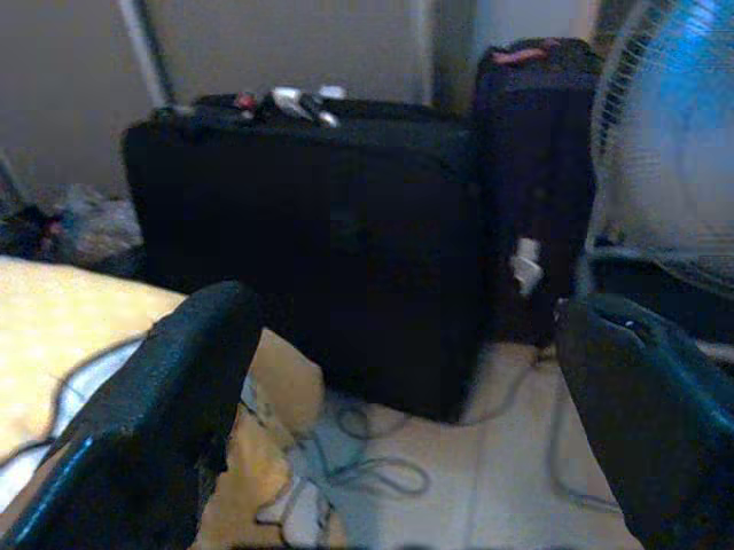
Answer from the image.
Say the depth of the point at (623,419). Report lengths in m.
0.080m
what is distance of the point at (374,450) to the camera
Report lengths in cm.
92.5cm
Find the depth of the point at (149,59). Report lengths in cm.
99.0cm
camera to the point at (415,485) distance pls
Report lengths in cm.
86.7cm
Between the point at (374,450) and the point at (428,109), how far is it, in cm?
65.2cm
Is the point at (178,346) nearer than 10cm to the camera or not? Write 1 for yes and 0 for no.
1
